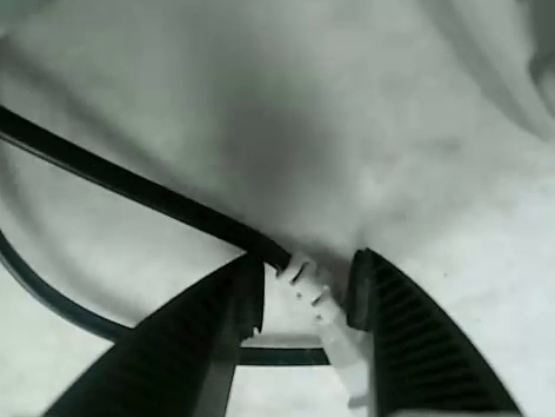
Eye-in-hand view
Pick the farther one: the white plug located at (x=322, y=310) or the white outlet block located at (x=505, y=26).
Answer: white plug
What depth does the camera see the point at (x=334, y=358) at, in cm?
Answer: 13.3
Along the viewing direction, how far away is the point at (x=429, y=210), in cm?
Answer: 12.1
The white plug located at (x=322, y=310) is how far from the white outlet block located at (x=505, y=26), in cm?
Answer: 7.2
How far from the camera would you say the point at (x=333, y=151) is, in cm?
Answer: 11.3
